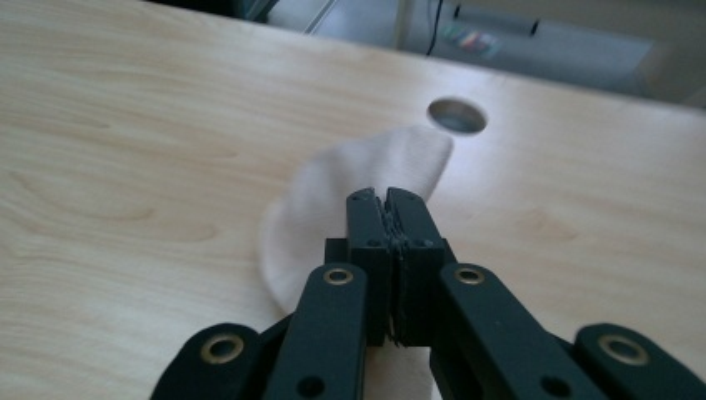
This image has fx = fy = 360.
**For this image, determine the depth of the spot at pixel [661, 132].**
~31.0 cm

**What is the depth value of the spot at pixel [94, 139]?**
~25.1 cm

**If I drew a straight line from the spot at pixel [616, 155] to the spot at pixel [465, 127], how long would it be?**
~12.1 cm

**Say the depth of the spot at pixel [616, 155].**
~28.4 cm

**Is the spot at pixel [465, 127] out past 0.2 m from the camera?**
yes

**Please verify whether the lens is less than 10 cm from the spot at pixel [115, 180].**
no

